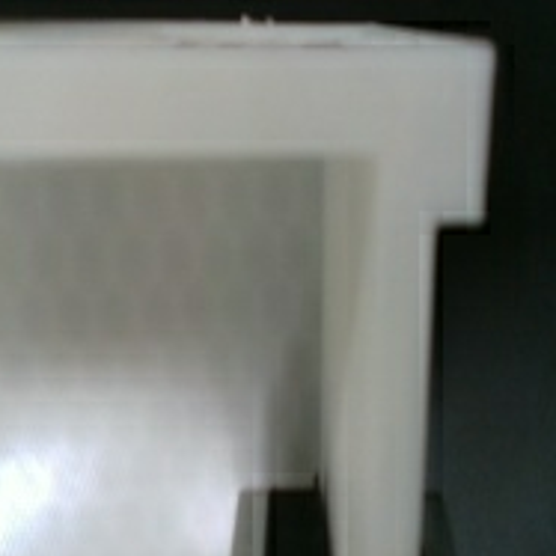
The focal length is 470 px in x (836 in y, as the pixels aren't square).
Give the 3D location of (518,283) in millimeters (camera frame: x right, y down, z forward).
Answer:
(45, 1, 86)

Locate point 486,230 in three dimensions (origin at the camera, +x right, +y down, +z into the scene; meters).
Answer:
(0.038, -0.005, 0.084)

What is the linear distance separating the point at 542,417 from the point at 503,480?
10 millimetres

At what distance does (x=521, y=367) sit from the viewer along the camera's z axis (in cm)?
8.9

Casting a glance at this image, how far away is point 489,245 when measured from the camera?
85mm

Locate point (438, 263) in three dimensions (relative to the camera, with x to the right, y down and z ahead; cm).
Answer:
(3.0, -0.2, 8.5)

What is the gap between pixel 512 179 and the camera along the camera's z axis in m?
0.08

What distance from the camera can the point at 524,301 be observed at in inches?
3.42

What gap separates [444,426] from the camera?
0.299ft

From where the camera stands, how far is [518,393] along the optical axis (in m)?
0.09

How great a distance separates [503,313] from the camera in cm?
8.7

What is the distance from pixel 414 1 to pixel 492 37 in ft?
0.05

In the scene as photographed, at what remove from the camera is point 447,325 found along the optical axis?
0.09 metres

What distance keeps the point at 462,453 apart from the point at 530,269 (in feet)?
0.08

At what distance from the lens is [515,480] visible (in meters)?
0.09

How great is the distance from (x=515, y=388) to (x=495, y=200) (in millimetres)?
22
